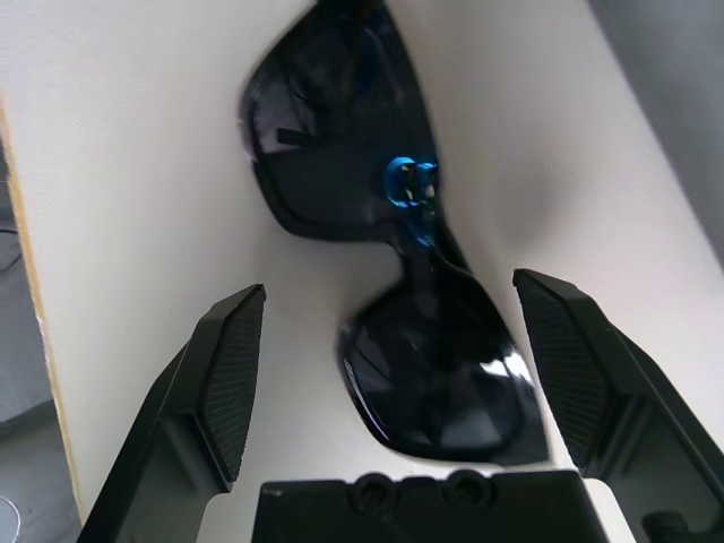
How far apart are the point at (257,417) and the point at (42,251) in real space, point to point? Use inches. 3.4 inches
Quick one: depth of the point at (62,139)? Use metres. 0.134 metres
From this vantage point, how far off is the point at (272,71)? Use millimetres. 133 millimetres
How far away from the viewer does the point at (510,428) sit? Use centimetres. 13.9 centimetres
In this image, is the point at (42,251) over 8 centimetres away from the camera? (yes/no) yes
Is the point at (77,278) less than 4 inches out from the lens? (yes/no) no
